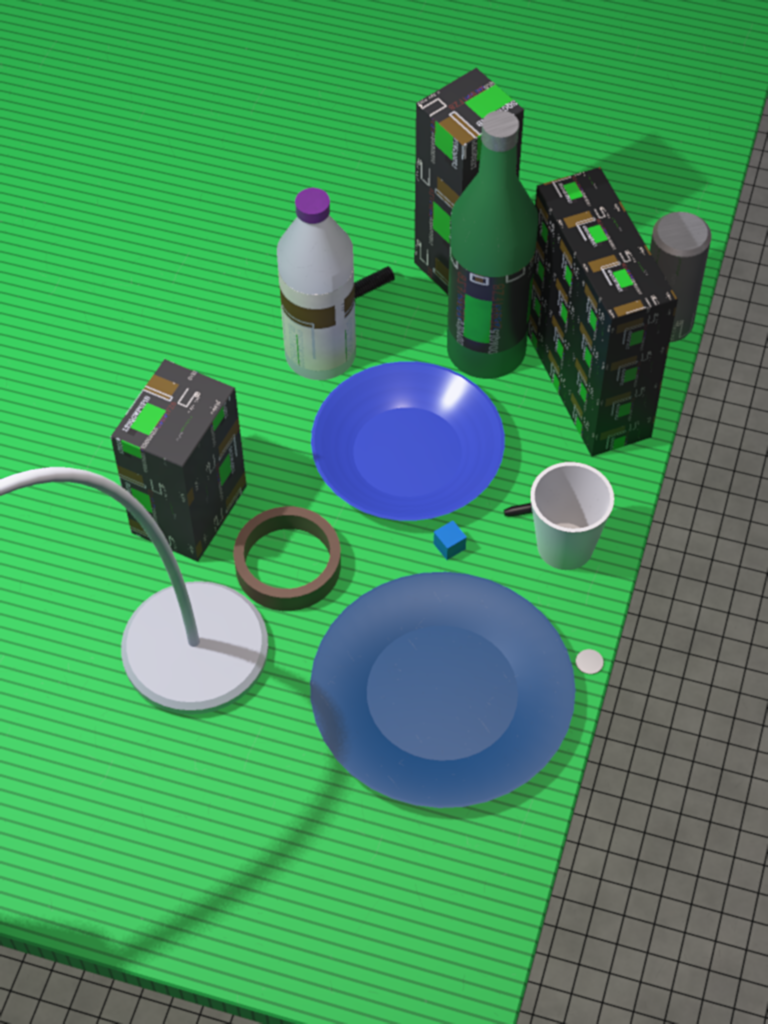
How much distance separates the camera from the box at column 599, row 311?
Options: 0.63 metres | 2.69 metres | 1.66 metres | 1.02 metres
1.66 metres
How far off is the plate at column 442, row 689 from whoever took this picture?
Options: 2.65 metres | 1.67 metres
1.67 metres
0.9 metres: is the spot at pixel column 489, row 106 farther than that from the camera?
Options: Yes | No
Yes
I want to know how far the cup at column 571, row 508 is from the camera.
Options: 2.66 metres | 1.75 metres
1.75 metres
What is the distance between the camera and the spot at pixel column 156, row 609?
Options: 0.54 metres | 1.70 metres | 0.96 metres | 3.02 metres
1.70 metres
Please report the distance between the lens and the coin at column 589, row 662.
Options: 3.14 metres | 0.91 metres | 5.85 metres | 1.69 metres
1.69 metres
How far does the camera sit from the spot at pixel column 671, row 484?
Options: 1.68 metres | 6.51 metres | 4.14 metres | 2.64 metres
2.64 metres
